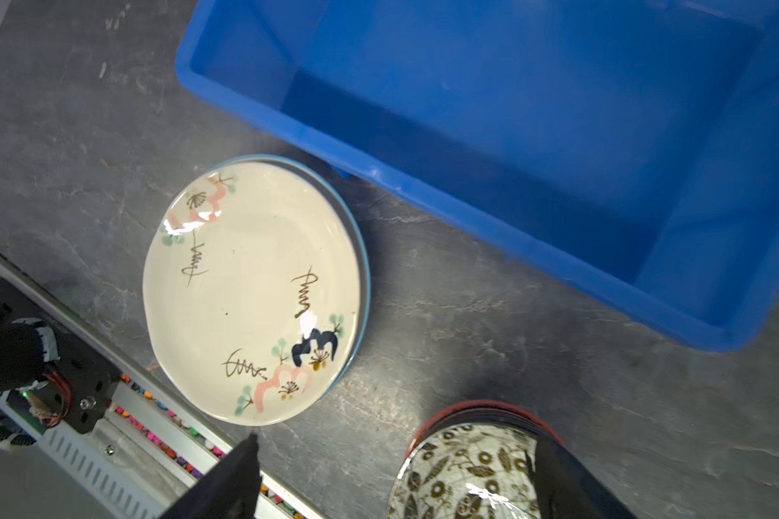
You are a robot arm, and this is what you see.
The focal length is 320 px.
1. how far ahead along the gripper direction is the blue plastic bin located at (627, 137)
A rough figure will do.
20 cm from the fingertips.
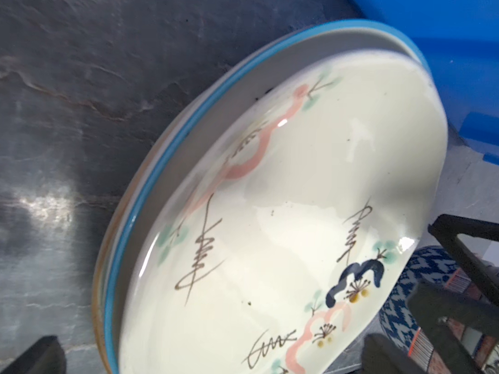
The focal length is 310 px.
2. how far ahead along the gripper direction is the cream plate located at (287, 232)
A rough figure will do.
7 cm from the fingertips.
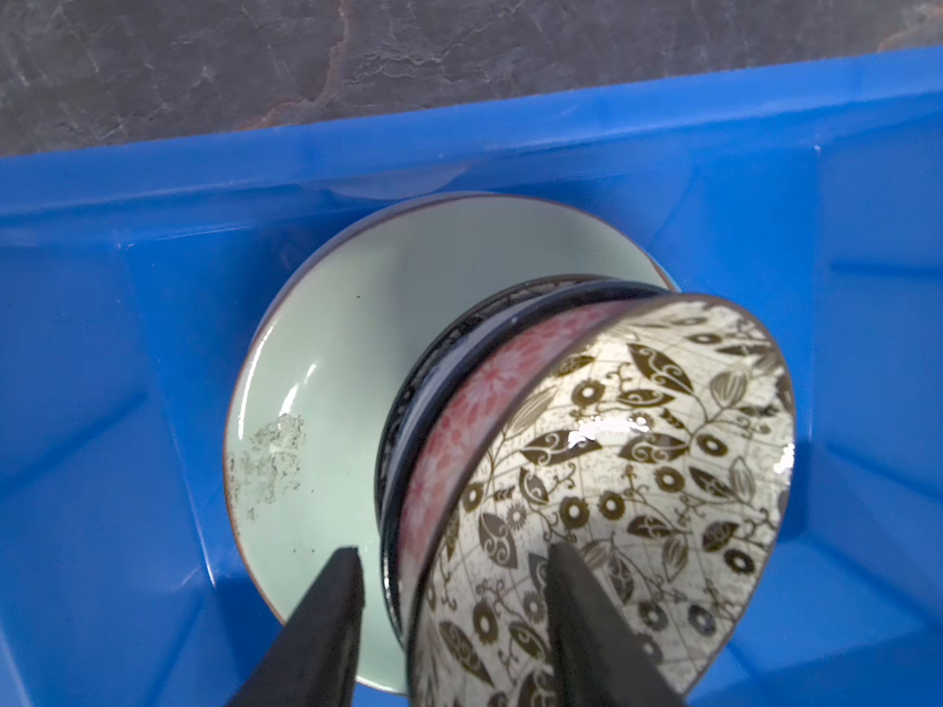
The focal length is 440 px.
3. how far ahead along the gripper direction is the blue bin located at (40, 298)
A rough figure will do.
7 cm from the fingertips.
